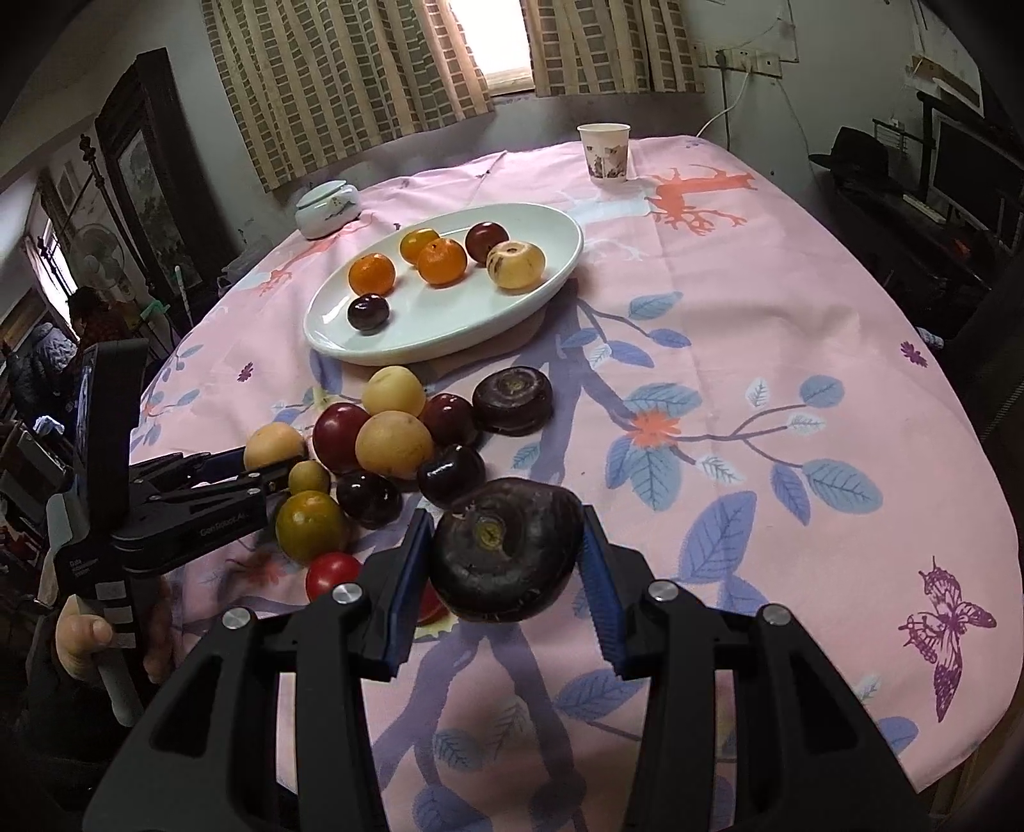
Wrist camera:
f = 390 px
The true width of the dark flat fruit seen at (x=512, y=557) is 4.2 cm.
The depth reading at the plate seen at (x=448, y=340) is 23.7 cm.
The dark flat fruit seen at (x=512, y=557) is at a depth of 10.3 cm.
